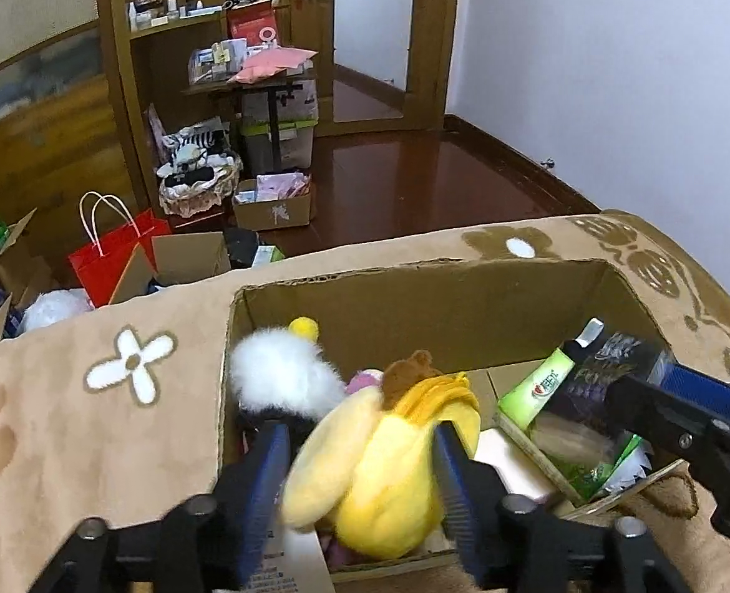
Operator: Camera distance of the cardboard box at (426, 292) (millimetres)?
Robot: The distance from the camera to the cardboard box at (426, 292) is 222 millimeters.
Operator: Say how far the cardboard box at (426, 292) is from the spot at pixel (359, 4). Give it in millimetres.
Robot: The 3D distance between the cardboard box at (426, 292) and the spot at pixel (359, 4) comes to 1863 millimeters.
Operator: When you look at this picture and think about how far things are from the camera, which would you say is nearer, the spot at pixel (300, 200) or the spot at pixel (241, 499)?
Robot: Of the spot at pixel (300, 200) and the spot at pixel (241, 499), the shallower in depth is the spot at pixel (241, 499).
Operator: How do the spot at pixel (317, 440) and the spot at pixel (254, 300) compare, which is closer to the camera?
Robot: Comparing how far the spot at pixel (317, 440) and the spot at pixel (254, 300) are from the camera, the nearer is the spot at pixel (317, 440).
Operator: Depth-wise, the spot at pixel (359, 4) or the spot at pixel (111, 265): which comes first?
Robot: The spot at pixel (359, 4) and the spot at pixel (111, 265) differ in depth, and the closer of them is the spot at pixel (111, 265).
